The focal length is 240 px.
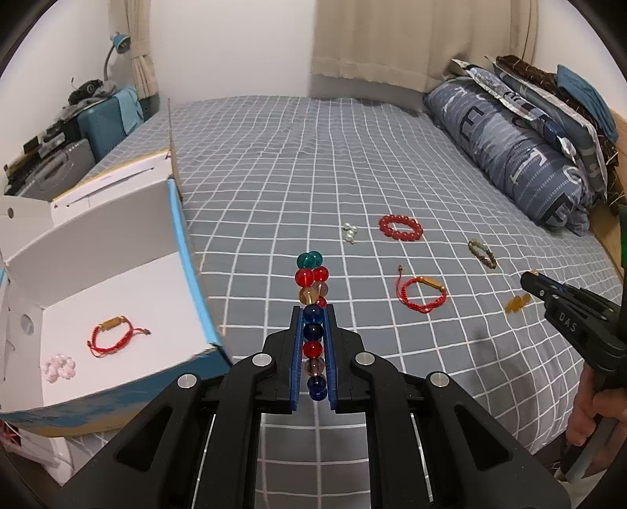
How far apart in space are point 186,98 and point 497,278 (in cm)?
144.9

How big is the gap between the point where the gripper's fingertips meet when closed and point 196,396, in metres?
0.081

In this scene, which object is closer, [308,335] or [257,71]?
[308,335]

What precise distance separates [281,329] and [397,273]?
0.572 ft

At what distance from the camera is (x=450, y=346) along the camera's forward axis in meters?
0.243

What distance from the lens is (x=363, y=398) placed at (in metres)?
0.062

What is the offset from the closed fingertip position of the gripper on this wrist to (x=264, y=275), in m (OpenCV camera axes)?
(-0.061, -0.011, 0.176)

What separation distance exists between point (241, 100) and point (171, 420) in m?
1.210

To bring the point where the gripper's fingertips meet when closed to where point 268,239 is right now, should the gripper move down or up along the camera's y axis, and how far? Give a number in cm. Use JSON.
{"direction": "up", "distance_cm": 6.1}

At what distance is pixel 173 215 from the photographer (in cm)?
20.3

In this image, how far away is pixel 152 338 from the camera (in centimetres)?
22.6

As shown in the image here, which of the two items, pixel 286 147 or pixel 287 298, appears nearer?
pixel 287 298

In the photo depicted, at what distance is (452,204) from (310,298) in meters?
0.509

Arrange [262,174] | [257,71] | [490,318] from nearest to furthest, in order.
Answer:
[490,318]
[262,174]
[257,71]

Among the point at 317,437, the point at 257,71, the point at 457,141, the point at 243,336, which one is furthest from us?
the point at 257,71

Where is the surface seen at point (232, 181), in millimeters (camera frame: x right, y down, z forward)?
(-174, -166, 490)

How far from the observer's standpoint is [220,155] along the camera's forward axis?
0.605 m

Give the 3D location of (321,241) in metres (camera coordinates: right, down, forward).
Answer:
(0.015, -0.022, 0.357)

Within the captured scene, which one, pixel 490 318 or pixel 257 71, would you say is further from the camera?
pixel 257 71

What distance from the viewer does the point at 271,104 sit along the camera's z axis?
0.903 metres

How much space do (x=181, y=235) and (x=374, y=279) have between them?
0.236m

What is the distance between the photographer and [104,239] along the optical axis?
23.3 cm

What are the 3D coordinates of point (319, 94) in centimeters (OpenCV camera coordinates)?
(3.7, -78.8, 98.1)

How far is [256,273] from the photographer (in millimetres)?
307

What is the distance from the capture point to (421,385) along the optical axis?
0.066 m

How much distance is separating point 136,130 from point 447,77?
4.921 feet

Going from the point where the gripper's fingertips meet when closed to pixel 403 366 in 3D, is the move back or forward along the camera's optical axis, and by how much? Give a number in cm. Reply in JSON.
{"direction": "forward", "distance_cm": 9.8}
